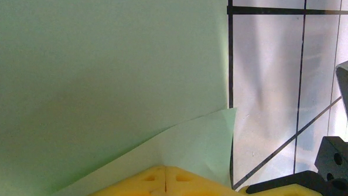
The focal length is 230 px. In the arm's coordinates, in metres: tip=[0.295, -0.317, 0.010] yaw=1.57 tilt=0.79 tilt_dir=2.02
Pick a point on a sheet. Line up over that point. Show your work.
Sheet: at (97, 51)
Going straight down, the gripper lands at: (159, 176)
Offset right in the picture ≈ -0.026 m
Offset up in the picture ≈ 0.050 m
Picture right, in the arm's axes = (cos(yaw), sin(yaw)) = (cos(1.57), sin(1.57)) = (0.001, 1.000)
Picture up, in the arm's axes = (-sin(yaw), cos(yaw)) = (-1.000, 0.001)
Move = offset right × picture right + offset up × picture up = -0.026 × (0.001, 1.000) + 0.050 × (-1.000, 0.001) = (-0.050, -0.026) m
New position = tip + move = (0.295, -0.317) + (-0.050, -0.026) = (0.245, -0.343) m
Length of the move = √((-0.050)² + (-0.026)²) = 0.056 m
Already lined up (within 0.02 m)? 0.056 ≥ 0.02, so no
